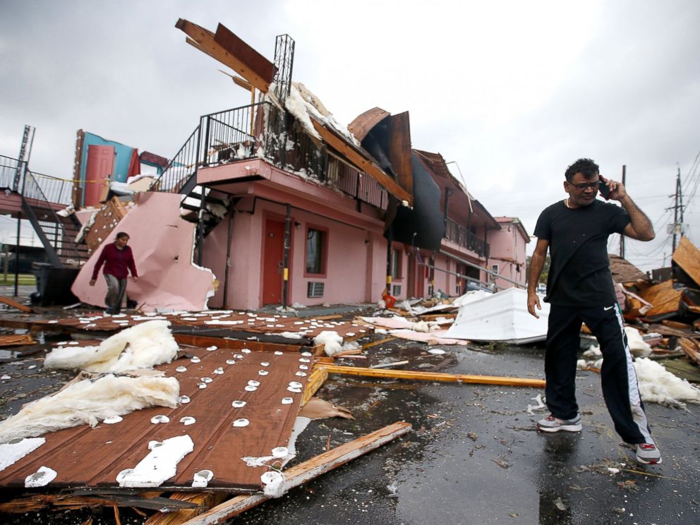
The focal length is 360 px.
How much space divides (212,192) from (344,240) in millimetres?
4988

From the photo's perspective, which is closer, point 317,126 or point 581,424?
point 581,424

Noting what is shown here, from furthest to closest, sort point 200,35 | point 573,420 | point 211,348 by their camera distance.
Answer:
point 200,35, point 211,348, point 573,420

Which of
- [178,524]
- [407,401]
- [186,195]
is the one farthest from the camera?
[186,195]

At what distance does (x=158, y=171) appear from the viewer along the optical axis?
21.0 metres

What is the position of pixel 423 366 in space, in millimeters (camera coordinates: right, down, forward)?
(894, 1262, 4418)

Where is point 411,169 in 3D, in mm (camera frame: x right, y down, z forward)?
(1909, -2868, 11266)

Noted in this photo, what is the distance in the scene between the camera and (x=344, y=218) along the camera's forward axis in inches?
469

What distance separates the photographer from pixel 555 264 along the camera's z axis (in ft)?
8.07

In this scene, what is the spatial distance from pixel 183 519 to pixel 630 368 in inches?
97.0

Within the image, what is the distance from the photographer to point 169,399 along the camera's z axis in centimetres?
227

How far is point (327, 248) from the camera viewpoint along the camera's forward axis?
11781 millimetres

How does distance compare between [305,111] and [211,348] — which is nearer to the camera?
[211,348]

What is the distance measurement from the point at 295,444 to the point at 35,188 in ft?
49.8

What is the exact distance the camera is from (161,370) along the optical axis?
3096 millimetres

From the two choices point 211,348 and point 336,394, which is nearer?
point 336,394

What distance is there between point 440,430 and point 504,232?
31337 mm

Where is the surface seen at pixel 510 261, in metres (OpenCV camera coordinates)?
(11.62, -0.08, 26.39)

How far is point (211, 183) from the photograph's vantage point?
8.41 metres

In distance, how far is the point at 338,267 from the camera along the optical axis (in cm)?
1241

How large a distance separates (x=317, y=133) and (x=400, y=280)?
9645 mm

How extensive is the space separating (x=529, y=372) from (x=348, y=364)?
6.89ft

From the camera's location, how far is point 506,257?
98.0 ft
